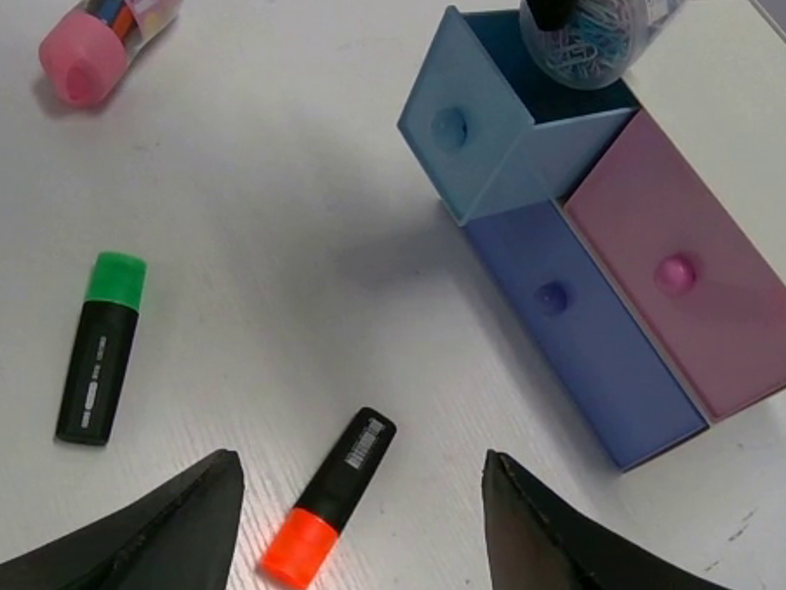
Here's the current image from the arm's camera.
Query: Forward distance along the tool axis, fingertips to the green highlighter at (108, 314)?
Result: roughly 0.167 m
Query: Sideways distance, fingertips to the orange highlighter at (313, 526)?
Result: left by 0.031 m
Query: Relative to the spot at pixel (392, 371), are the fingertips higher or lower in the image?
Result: lower
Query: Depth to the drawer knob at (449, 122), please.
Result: roughly 0.337 m
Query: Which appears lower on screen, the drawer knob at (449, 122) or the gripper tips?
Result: the gripper tips
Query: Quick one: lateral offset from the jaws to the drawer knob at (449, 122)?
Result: right by 0.034 m
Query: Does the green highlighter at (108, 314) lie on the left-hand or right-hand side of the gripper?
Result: left
